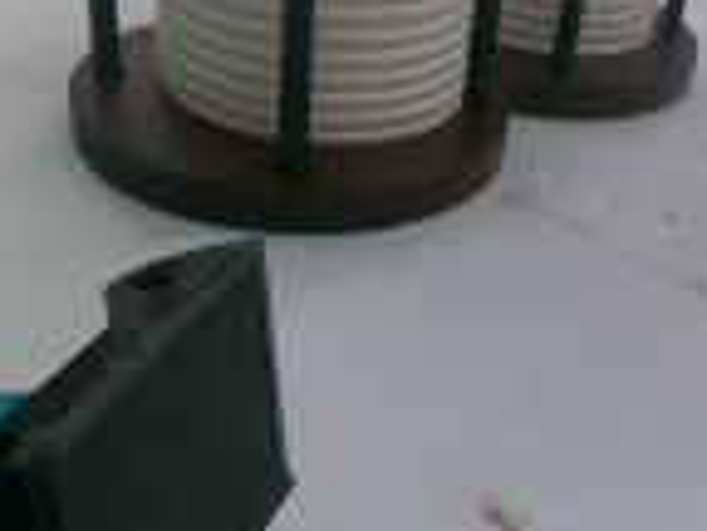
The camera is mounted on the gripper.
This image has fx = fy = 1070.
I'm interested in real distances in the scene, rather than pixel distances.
Q: What is the Euclidean distance between point 174,528 and point 522,272? Reply in plain English.
A: roughly 16.2 cm
Q: How far away does point 184,371 sit from the point where this was shot? Reply in plain English.
A: 8.9 cm or so.
Q: Give me the range from the camera to point 7,317. Reply in plain English.
A: Roughly 21.5 cm from the viewpoint.
Q: which one closer to camera, point 522,272 or point 213,331? Reply in plain English.
A: Pretty sure it's point 213,331.
